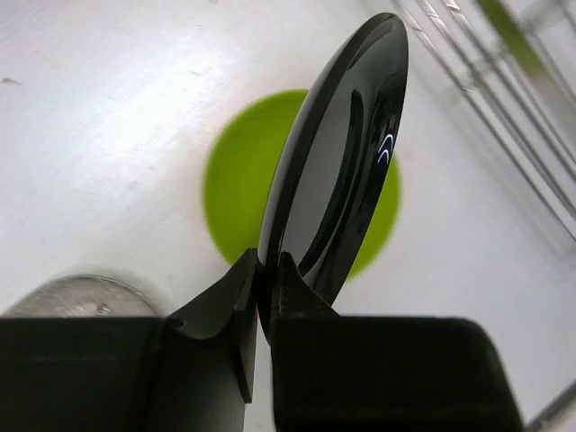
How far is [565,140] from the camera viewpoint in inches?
12.41

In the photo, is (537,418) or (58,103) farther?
(537,418)

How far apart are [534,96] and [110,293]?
387mm

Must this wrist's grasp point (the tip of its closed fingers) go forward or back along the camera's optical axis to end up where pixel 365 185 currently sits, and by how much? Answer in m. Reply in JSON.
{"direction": "forward", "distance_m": 0.065}

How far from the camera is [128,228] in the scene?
0.264 metres

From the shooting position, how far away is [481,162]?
1.000 feet

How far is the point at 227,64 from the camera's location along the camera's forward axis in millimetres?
259

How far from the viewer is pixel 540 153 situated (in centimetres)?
31.3

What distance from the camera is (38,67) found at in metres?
0.239

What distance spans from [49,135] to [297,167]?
21.9 cm

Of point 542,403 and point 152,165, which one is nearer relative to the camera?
point 152,165

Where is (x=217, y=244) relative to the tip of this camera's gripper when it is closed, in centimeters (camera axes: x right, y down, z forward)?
(-4.0, 0.1, 10.5)

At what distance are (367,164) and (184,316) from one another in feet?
0.511

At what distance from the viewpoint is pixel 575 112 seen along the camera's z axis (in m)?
0.313

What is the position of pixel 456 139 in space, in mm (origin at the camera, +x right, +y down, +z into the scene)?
(149, -68, 298)

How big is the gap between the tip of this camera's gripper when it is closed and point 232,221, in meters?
0.125

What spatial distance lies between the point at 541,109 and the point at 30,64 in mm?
406

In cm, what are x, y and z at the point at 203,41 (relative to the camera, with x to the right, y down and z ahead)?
(-5.6, -12.9, 25.4)

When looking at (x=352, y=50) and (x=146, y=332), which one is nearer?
(x=146, y=332)

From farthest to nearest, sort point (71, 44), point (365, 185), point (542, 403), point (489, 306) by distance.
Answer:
point (542, 403), point (489, 306), point (71, 44), point (365, 185)

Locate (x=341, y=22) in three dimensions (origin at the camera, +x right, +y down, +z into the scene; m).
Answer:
(0.046, -0.150, 0.268)

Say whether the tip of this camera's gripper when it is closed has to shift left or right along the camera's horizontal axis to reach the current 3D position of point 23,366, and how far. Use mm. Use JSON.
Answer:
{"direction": "left", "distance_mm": 18}

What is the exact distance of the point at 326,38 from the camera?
0.268 metres

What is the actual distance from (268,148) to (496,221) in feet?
0.711

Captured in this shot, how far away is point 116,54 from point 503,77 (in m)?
0.309

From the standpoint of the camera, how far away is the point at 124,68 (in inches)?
9.77

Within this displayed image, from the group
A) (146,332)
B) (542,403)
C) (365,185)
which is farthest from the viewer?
(542,403)
